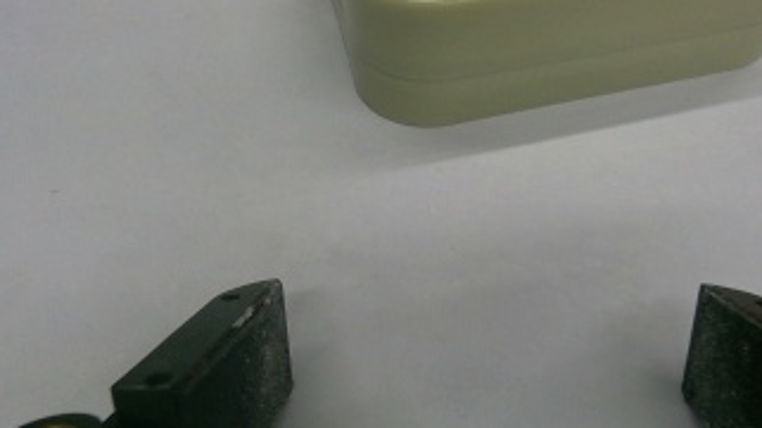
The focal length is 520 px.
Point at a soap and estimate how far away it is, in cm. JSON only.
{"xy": [459, 60], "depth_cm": 11.9}
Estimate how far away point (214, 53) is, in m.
0.146
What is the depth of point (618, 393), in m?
0.100
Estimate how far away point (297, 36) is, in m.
0.150
